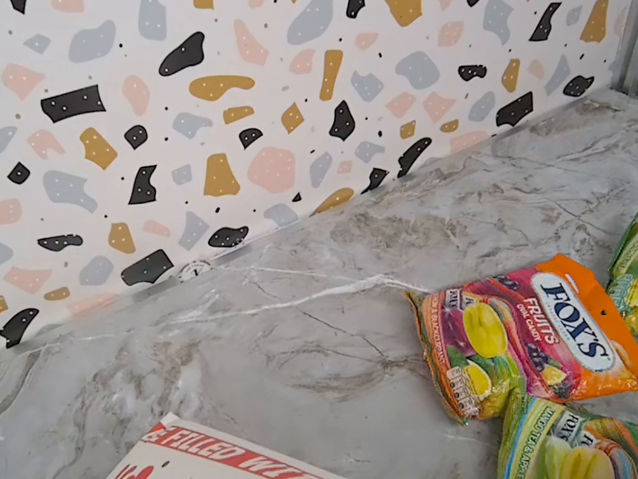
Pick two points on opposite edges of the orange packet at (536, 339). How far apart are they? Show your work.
Physical size ≈ 16.4 cm
Opposite edges: (429, 369), (621, 316)
Apparent size = √((621 − 429)² + (369 − 316)²) = 199 px
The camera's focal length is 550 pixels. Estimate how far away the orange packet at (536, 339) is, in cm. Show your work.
Depth = focal length × physical size ÷ apparent size = 550 × 16.4 ÷ 199 = 45.3 cm
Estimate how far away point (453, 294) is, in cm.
48.5
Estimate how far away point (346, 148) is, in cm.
64.4
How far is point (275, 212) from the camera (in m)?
0.657
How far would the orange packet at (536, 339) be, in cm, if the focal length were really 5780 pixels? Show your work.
Depth = focal length × physical size ÷ apparent size = 5780 × 16.4 ÷ 199 = 476.3 cm
